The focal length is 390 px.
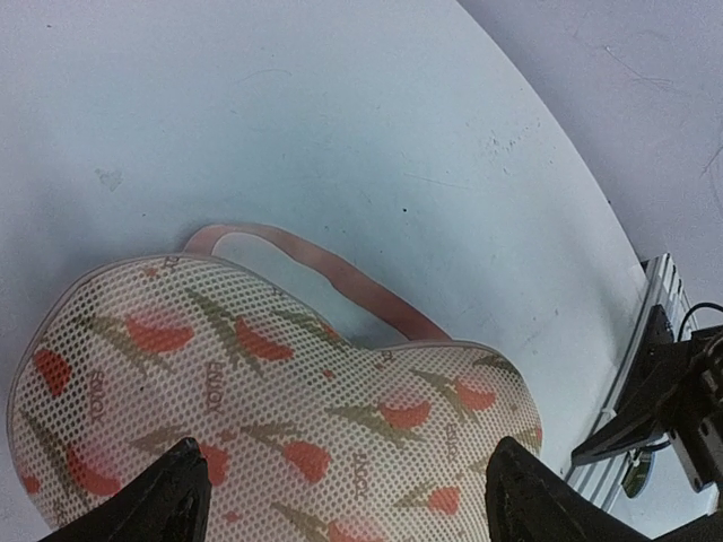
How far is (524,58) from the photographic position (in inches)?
17.50

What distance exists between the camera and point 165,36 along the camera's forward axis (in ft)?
0.81

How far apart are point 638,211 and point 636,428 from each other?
0.41 meters

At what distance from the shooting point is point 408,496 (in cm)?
16.2

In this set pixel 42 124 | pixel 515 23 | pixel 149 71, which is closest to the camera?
pixel 42 124

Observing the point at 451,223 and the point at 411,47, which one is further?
the point at 411,47

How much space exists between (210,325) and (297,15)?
0.985ft

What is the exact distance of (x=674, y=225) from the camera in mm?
418

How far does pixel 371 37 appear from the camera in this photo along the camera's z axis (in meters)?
0.33

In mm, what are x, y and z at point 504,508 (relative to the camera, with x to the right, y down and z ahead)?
(39, 62, 80)

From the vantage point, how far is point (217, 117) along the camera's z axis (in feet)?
0.81

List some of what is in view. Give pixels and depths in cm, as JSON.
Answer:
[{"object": "laundry bag", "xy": [282, 395], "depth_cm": 15.9}]

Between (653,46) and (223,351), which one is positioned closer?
(223,351)

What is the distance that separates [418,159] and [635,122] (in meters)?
0.34

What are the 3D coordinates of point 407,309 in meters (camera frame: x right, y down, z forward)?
(0.038, 0.031, 0.266)

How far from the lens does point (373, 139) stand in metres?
0.30

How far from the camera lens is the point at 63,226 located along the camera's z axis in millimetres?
188

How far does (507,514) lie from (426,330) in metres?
0.19
